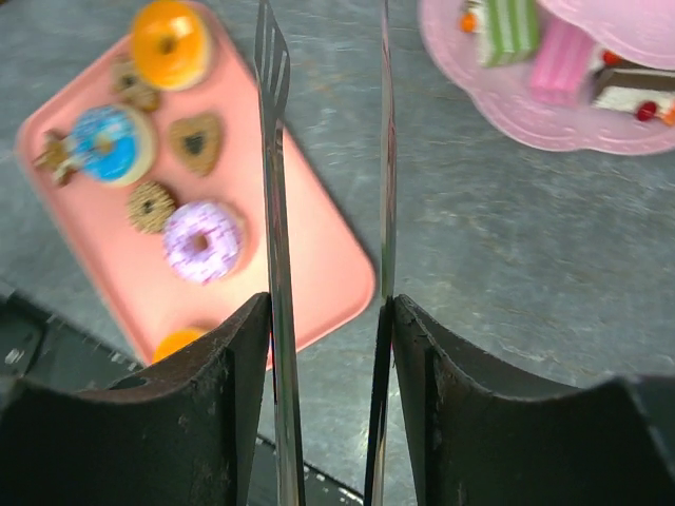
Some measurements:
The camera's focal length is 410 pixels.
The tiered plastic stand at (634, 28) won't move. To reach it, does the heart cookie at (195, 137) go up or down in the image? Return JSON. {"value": "up"}
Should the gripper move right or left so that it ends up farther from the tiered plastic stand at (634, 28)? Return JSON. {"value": "left"}
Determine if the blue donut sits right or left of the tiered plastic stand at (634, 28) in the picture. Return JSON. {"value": "left"}
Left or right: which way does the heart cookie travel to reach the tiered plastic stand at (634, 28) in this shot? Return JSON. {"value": "right"}
